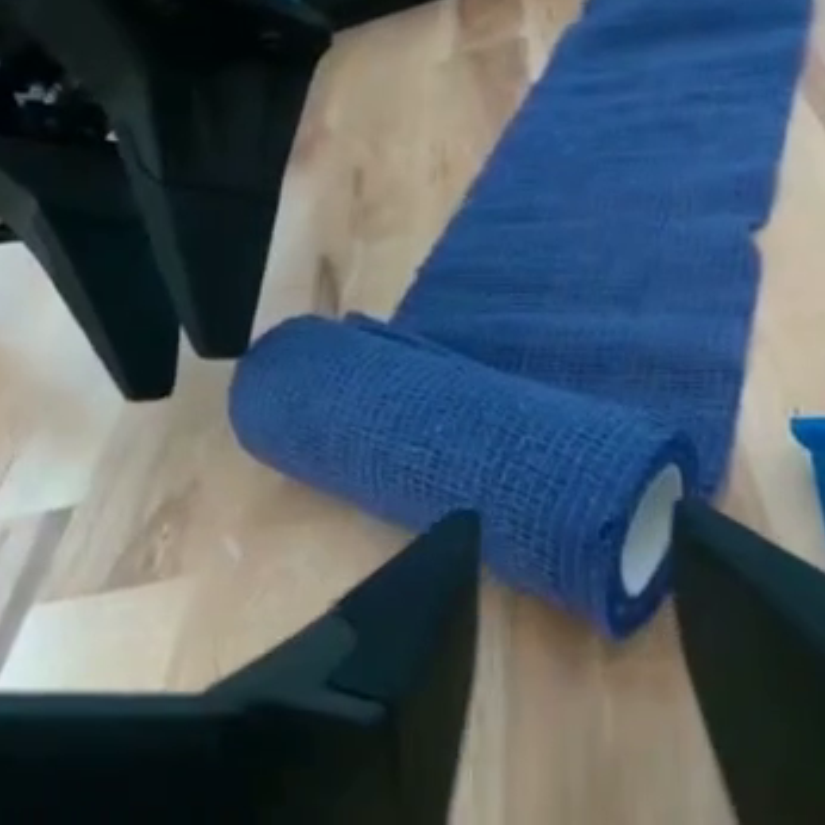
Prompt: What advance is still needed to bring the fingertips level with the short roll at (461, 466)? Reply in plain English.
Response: Along the tool axis, the short roll at (461, 466) sits beyond the tool tip by 0.03 meters.

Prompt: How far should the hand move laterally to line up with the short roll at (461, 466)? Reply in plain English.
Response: For the fingers to line up with the short roll at (461, 466), the hand should shift 0.02 meters left.

